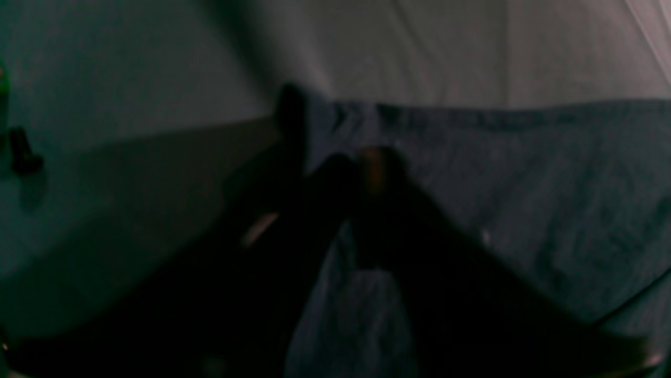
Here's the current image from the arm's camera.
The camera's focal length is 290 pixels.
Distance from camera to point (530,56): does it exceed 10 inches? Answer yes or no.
no
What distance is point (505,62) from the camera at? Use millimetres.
141 millimetres
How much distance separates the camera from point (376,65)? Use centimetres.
12 centimetres
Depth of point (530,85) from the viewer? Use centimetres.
15 centimetres
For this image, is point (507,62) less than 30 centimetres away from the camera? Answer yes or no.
yes
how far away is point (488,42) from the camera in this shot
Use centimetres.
14 centimetres
